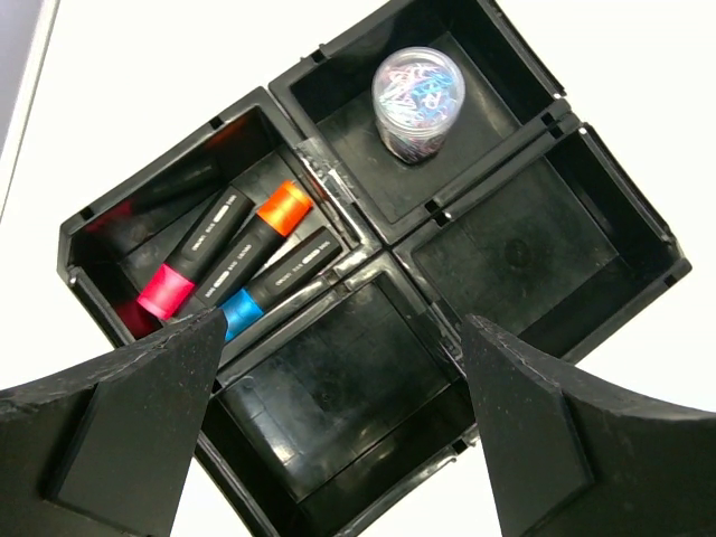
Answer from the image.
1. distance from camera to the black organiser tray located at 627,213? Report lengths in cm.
30.6 cm
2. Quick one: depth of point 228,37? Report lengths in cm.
33.4 cm
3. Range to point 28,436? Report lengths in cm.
6.3 cm
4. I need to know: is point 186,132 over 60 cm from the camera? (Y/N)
N
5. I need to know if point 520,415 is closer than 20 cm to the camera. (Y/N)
Y
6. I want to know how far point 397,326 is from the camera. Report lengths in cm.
32.6 cm
